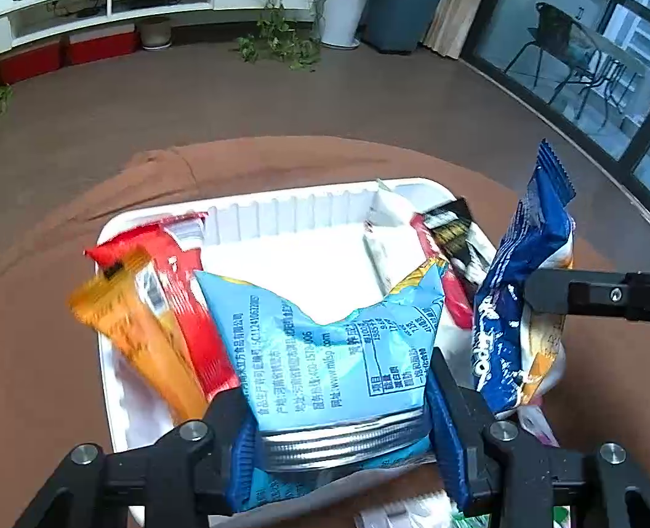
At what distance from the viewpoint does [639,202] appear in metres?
1.835

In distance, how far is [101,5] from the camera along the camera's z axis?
1372 millimetres

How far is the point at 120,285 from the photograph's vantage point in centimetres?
15.9

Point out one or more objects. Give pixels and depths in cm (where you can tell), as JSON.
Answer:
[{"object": "round brown table", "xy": [9, 360]}, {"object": "orange packet", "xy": [138, 329], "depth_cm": 15.7}, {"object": "light blue snack packet", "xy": [326, 354], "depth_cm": 9.5}, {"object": "red packet", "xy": [181, 292], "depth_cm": 19.8}, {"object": "white tray", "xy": [286, 212], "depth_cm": 31.1}]

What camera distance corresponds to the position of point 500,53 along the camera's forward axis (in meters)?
2.451

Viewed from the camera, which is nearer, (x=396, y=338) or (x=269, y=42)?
(x=396, y=338)

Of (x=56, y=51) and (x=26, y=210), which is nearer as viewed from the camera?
(x=26, y=210)

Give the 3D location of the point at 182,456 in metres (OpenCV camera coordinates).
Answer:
(-0.030, 0.039, 0.067)

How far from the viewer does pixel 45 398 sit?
18.7 centimetres

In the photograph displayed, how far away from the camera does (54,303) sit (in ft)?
0.753

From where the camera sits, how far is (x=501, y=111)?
204.8 cm

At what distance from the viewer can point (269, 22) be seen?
174.8cm

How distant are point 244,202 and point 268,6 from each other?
74.86 inches

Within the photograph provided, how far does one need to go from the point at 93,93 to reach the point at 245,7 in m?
0.882

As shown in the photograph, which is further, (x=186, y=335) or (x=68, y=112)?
(x=68, y=112)

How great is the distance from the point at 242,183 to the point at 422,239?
17.6 centimetres

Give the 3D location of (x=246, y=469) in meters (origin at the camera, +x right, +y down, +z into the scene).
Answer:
(-0.019, 0.047, 0.076)

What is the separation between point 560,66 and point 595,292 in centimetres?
301.5
